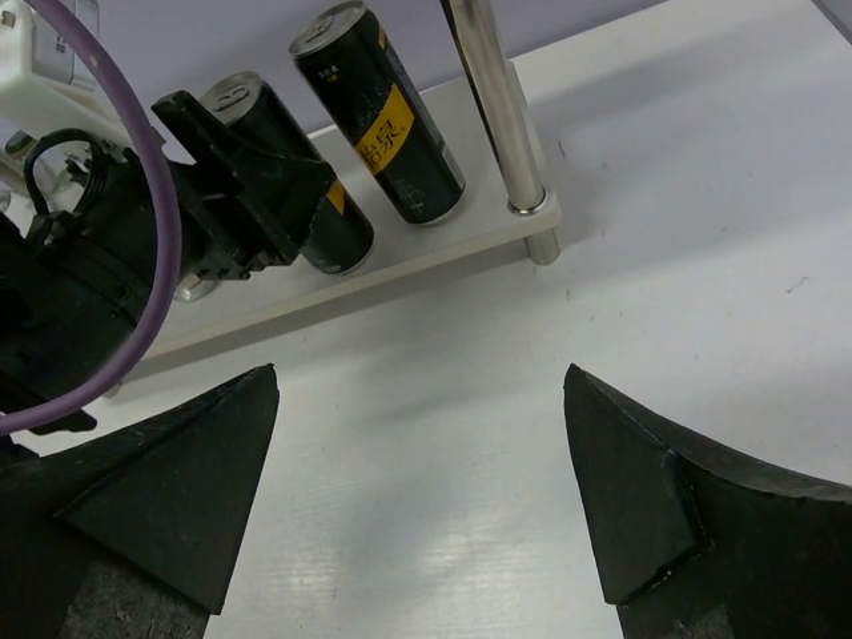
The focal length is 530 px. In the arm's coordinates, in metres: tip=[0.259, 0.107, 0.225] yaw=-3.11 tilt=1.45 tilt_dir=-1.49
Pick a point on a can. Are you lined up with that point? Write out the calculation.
Can: at (344, 56)
Going straight down, the gripper lands at: (566, 524)
Offset right in the picture: about -0.058 m
Offset up in the picture: about 0.220 m
Picture right, in the arm's axes = (cos(yaw), sin(yaw)) = (cos(-3.11), sin(-3.11)) = (-1.000, -0.032)
Picture up, in the arm's axes = (-sin(yaw), cos(yaw)) = (0.032, -1.000)
Move = offset right * picture right + offset up * picture up = -0.058 * (-1.000, -0.032) + 0.220 * (0.032, -1.000) = (0.065, -0.218) m
New position = tip + move = (0.259, 0.107) + (0.065, -0.218) = (0.324, -0.111) m
Length of the move = sqrt(0.065^2 + (-0.218)^2) = 0.227 m
Lined up (within 0.02 m)? 0.227 >= 0.02, so no
